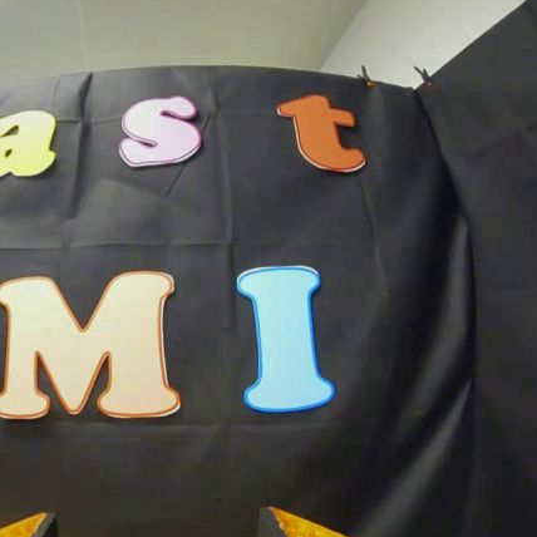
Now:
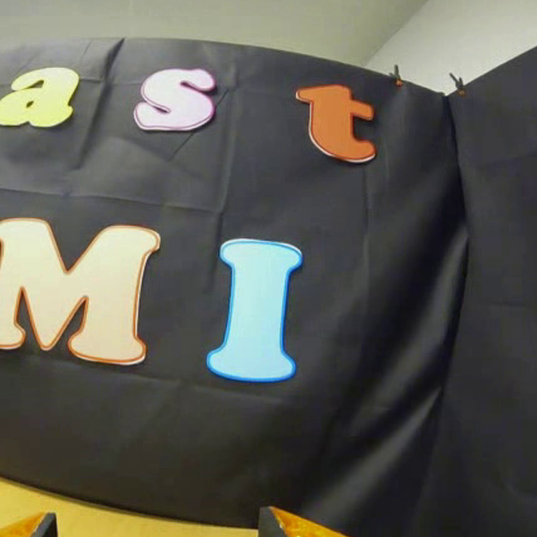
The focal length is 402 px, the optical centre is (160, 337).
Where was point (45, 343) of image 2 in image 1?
[73, 406]
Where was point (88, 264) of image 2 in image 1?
[103, 317]
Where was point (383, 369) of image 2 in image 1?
[415, 375]
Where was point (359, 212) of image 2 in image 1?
[362, 223]
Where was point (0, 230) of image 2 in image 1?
[3, 293]
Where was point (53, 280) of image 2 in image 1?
[69, 339]
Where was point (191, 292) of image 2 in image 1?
[215, 331]
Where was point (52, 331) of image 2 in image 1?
[78, 393]
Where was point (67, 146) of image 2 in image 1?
[56, 194]
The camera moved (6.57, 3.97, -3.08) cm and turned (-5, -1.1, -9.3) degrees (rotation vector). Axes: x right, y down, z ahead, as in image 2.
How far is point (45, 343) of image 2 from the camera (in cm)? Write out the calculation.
In image 1: (73, 406)
Lens distortion: too large to triangulate
Estimated depth ≈ 78.9 cm
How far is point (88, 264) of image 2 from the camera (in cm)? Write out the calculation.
In image 1: (103, 317)
Lens distortion: too large to triangulate
Estimated depth ≈ 79.7 cm
